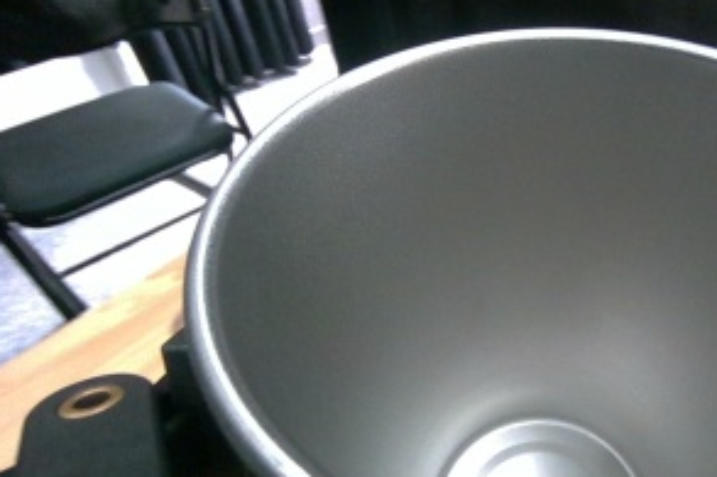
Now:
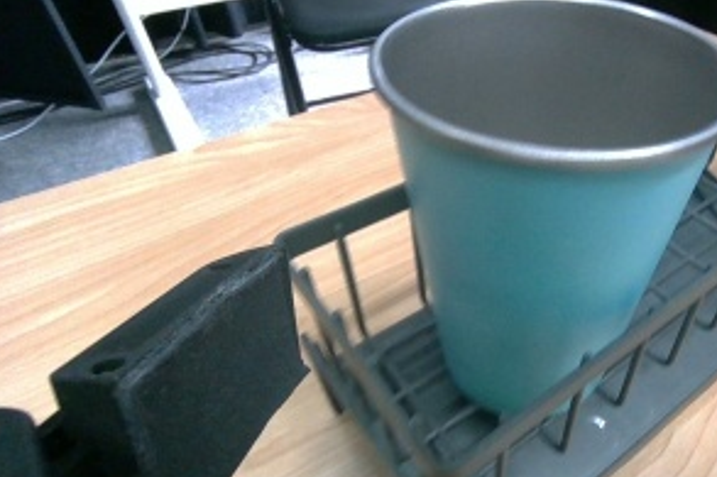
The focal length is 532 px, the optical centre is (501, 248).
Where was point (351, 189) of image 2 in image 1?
out of view
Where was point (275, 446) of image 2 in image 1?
out of view
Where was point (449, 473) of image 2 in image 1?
out of view
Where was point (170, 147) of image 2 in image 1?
out of view
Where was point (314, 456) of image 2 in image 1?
out of view
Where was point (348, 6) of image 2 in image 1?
[78, 165]
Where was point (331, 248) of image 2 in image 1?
out of view
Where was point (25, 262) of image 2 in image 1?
out of view
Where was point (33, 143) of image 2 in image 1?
out of view
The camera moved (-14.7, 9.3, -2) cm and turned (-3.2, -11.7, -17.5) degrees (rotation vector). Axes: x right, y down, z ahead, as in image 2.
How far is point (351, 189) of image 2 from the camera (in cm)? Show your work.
Match in image 1: out of view, so can't triangulate
Estimated depth: about 33.8 cm
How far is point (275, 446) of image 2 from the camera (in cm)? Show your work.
Match in image 1: out of view, so can't triangulate
Estimated depth: about 21.5 cm
